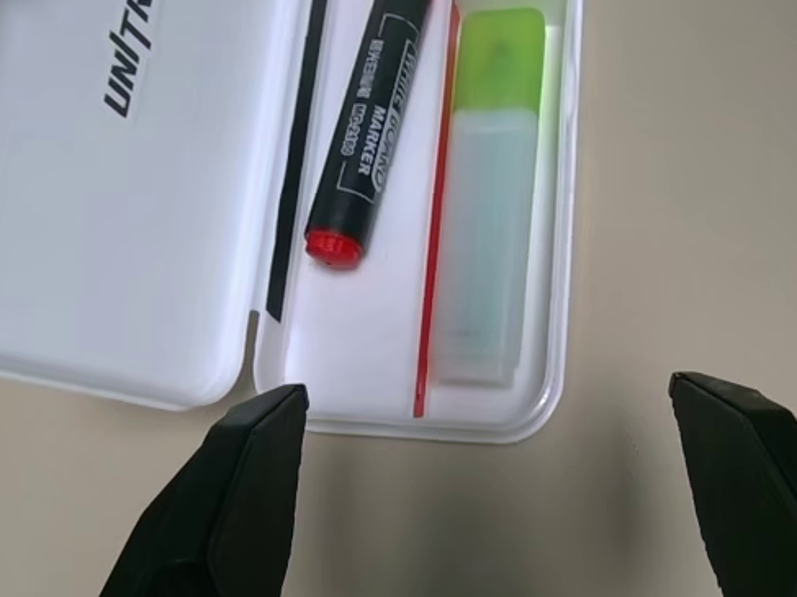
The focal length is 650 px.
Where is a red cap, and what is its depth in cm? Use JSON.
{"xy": [337, 252], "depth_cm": 18.8}
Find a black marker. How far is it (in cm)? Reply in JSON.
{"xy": [357, 170], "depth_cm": 19.0}
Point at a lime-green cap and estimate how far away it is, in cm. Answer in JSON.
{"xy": [501, 41], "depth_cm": 19.3}
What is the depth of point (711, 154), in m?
0.186
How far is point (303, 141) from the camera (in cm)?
20.3
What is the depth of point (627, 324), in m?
0.180
